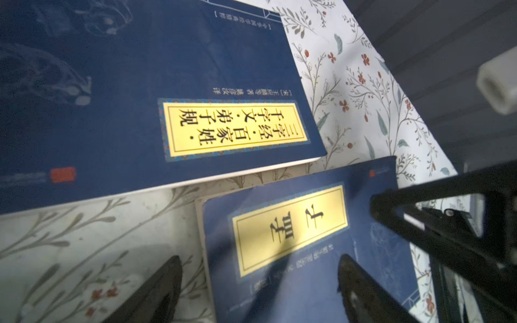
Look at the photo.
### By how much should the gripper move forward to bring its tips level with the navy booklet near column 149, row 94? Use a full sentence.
Projected onto the approach axis, the distance from the fingertips to the navy booklet near column 149, row 94 comes to 4.2 centimetres.

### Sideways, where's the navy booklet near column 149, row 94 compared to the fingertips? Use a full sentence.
With respect to the gripper tips, the lateral displacement of the navy booklet near column 149, row 94 is 5.8 centimetres to the left.

